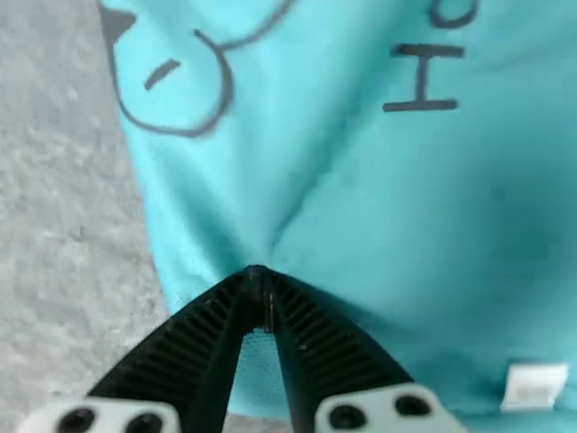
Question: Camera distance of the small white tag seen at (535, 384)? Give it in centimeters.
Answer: 12.1

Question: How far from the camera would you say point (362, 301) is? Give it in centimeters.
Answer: 12.3

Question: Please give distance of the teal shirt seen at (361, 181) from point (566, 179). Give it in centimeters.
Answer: 5.2

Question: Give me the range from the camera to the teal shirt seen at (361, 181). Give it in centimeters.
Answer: 11.6

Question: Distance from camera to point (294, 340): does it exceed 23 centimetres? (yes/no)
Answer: No.

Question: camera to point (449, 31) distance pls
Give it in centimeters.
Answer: 10.2

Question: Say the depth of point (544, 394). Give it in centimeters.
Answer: 12.2

